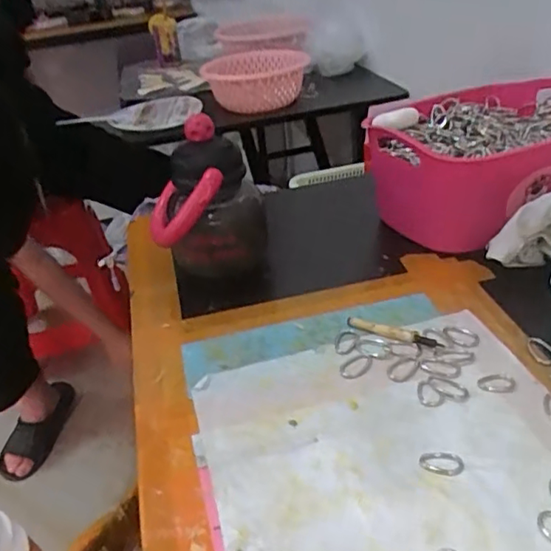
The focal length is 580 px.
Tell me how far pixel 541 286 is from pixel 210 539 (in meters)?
0.451

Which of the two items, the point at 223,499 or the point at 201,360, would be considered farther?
the point at 201,360

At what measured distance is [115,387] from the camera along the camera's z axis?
1719mm

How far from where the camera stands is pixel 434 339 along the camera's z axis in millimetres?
526

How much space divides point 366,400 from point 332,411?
2.9 cm

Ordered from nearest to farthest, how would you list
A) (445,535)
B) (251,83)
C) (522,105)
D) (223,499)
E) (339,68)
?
1. (445,535)
2. (223,499)
3. (522,105)
4. (251,83)
5. (339,68)

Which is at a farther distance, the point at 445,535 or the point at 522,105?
the point at 522,105

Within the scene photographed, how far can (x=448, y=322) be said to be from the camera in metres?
0.544

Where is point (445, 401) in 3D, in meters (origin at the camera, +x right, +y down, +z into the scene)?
(0.136, 0.100, 0.465)

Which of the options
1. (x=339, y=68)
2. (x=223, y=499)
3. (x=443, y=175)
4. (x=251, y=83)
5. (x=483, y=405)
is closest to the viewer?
(x=223, y=499)

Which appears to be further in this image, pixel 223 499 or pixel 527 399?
pixel 527 399

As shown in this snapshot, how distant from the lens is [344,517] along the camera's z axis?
38.4 centimetres

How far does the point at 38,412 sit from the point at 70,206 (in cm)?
59.1

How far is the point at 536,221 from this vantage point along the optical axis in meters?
0.597

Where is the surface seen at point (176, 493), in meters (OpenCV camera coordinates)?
(-0.070, 0.156, 0.416)

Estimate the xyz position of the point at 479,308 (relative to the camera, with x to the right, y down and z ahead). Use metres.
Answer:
(0.197, 0.032, 0.562)

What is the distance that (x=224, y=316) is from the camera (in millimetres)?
610

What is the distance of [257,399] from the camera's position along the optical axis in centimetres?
49.2

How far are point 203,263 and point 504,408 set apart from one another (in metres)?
0.351

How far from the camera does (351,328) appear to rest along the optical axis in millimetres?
559

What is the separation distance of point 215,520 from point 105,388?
4.638 ft

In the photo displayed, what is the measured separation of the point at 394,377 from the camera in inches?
19.44

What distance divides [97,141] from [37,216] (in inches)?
10.74
